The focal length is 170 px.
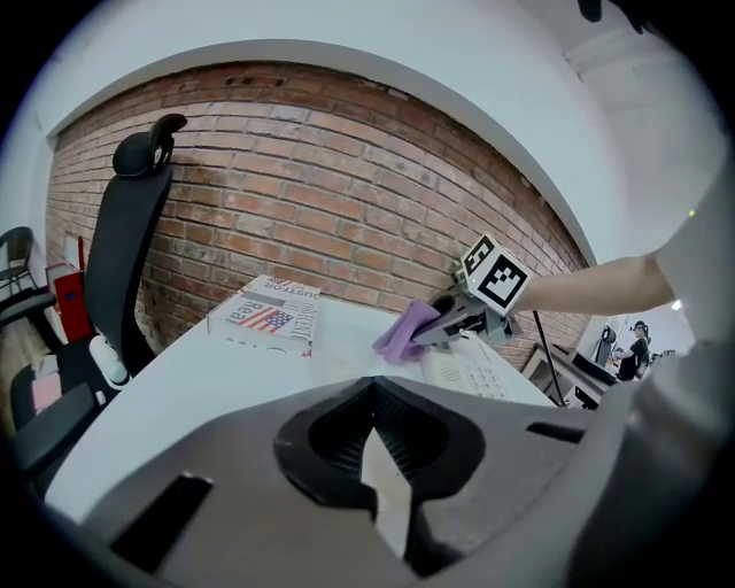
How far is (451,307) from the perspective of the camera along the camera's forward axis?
0.820 feet

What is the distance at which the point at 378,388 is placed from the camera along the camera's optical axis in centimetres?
9.8

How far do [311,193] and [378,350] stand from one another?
44.0 cm

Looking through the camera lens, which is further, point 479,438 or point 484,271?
point 484,271

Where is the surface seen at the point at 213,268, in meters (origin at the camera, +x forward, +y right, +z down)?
(0.435, -0.489, -0.078)

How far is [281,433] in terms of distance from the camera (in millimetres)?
45

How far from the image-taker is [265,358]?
0.224 metres

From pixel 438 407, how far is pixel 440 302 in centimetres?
25.1

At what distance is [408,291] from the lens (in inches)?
22.62

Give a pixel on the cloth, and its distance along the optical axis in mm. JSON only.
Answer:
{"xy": [402, 332], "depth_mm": 264}

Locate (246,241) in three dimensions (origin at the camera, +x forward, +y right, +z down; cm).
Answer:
(43.5, -35.8, -15.0)

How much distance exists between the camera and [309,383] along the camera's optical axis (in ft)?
0.705

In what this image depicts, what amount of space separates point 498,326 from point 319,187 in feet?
1.692

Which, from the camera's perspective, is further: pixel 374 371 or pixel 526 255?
pixel 526 255

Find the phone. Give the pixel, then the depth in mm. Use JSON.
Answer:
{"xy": [473, 371], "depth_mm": 273}

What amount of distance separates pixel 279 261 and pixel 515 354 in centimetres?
129.7

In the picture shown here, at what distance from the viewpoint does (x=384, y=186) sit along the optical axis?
458 millimetres

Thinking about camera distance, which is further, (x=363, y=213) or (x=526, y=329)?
(x=526, y=329)

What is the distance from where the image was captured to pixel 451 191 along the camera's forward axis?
49.2 centimetres
